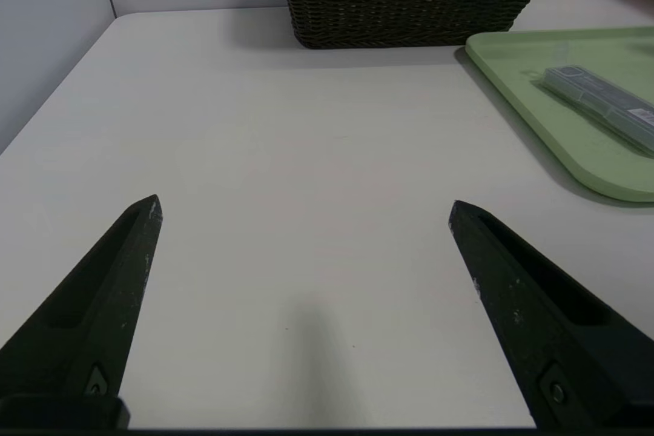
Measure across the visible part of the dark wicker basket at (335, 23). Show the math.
True size ≈ 23.5 cm
Edges: (292, 24), (511, 24)
Apparent size = 511 − 292 = 219 px
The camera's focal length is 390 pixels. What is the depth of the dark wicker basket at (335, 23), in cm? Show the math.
Depth = focal length × true size / apparent size = 390 × 23.5 / 219 = 41.8 cm
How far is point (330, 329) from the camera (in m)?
0.19
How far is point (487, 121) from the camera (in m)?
0.32
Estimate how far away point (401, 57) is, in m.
0.42
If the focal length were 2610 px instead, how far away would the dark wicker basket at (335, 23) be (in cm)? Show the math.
Depth = focal length × true size / apparent size = 2610 × 23.5 / 219 = 280.1 cm
